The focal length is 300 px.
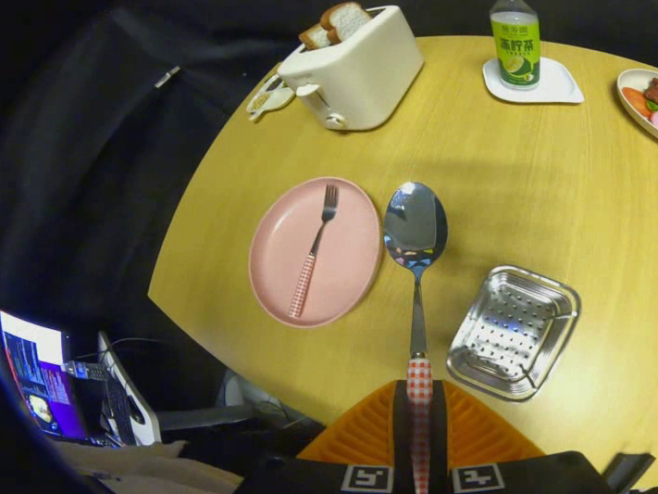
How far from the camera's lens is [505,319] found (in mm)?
238

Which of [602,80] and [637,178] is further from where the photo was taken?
[602,80]

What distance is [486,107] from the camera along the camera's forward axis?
336 millimetres

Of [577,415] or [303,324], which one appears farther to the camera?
[303,324]

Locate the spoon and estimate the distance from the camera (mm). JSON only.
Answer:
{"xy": [415, 232], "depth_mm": 176}

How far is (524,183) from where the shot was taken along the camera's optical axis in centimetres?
27.6

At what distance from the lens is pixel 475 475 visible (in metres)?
0.049

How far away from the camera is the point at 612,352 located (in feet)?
0.558

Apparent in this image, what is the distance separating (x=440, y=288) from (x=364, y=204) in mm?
150

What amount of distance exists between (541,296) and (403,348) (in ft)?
0.509

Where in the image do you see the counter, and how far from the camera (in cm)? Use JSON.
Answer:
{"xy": [564, 190], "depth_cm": 24.6}

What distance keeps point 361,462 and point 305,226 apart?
0.363m

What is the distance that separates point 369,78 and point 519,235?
29.1 cm

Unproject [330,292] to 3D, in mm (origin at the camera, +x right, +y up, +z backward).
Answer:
(1, -62, -363)

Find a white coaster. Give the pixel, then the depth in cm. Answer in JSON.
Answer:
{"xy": [559, 85], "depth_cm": 27.4}

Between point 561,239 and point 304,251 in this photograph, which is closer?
point 561,239

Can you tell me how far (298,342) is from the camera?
0.372 meters

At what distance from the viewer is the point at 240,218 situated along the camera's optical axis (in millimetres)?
519

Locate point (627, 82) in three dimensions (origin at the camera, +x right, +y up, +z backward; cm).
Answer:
(37.6, 29.4, -20.1)

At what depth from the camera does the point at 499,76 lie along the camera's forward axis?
330 millimetres
